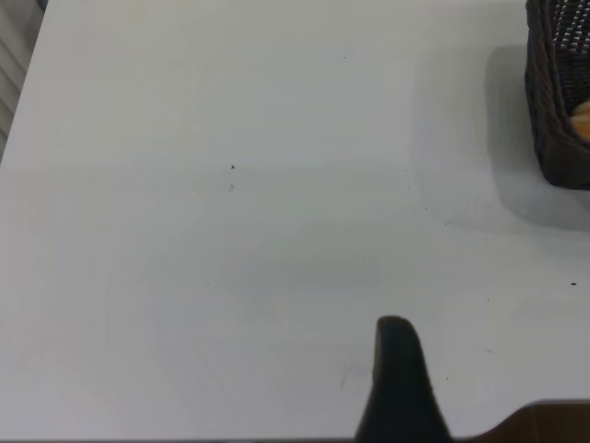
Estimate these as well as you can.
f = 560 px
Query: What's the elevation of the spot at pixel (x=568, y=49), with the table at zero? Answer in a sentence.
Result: Relative to the table, the height of the spot at pixel (x=568, y=49) is 18 millimetres.
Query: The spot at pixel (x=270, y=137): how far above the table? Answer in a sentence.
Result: Relative to the table, the height of the spot at pixel (x=270, y=137) is 0 millimetres.
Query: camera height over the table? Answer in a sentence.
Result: The camera is 428 millimetres above the table.
